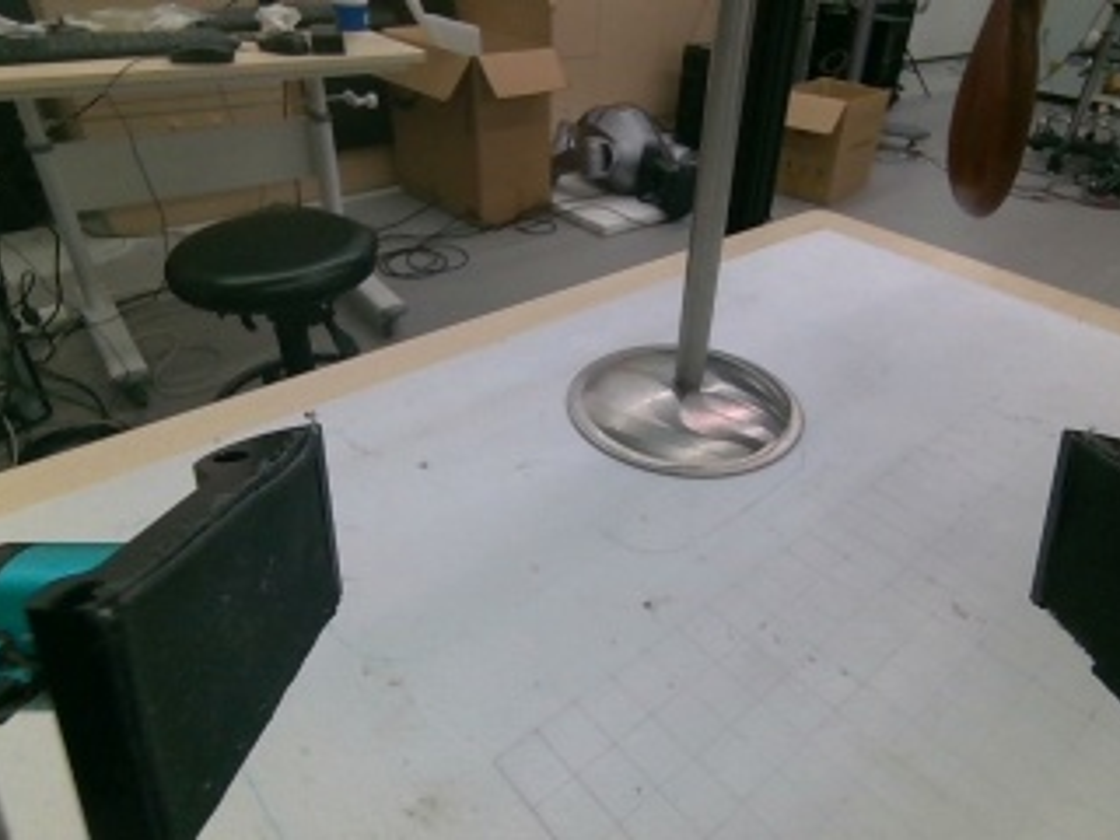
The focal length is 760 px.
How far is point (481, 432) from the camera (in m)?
0.46
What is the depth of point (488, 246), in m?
2.40
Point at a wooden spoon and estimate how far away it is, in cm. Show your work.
Location: (988, 131)
Edges: (955, 99), (1031, 112)
Apparent size = sqrt((1031 - 955)^2 + (112 - 99)^2) = 77 px
True size: about 3.6 cm
Distance from the camera = focal length * true size / apparent size = 760 * 3.6 / 77 = 35.5 cm
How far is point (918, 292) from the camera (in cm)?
65.8
